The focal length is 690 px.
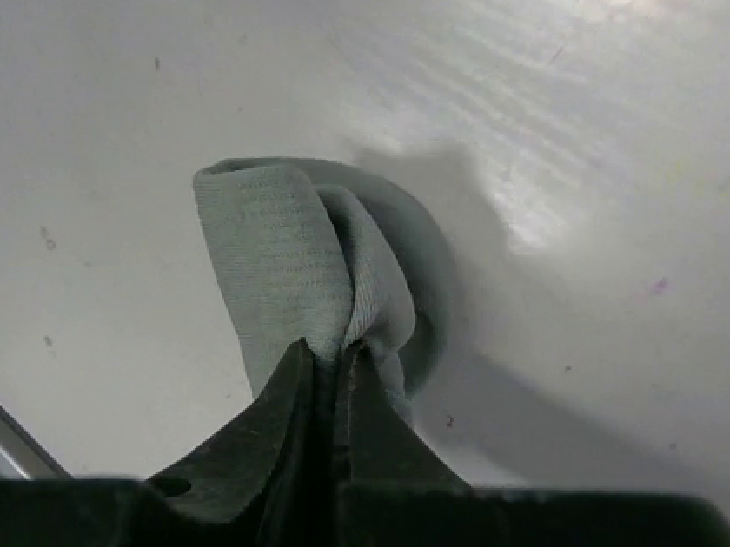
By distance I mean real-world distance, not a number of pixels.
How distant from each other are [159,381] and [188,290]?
0.122 ft

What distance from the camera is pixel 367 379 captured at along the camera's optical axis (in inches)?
4.66

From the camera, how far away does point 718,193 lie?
147 millimetres

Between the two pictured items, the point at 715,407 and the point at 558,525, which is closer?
the point at 558,525

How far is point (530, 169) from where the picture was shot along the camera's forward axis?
16.5 cm

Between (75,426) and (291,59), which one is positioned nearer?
(291,59)

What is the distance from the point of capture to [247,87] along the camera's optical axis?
199 millimetres

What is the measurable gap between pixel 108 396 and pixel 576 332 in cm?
17.1

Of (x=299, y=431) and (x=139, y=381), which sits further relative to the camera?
(x=139, y=381)

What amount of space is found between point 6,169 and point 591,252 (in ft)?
0.705

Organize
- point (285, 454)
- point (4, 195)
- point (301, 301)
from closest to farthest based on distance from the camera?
point (285, 454) → point (301, 301) → point (4, 195)

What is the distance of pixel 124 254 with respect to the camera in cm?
23.4

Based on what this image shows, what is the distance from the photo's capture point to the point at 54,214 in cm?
24.7

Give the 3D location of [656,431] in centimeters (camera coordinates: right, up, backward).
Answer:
(6.9, -3.7, -16.1)

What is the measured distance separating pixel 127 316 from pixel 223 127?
7.9cm

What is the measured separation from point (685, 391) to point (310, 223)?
0.094 metres

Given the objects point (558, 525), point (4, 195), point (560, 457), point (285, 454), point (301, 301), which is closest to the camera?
point (558, 525)

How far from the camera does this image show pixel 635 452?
0.164 meters

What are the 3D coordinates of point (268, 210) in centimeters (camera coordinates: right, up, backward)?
(-2.0, 1.3, -14.0)

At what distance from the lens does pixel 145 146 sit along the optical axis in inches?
8.71

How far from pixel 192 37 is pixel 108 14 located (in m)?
0.036

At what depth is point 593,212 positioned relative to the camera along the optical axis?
0.523 ft

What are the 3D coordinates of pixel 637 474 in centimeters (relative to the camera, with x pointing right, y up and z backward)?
(6.6, -4.9, -16.5)
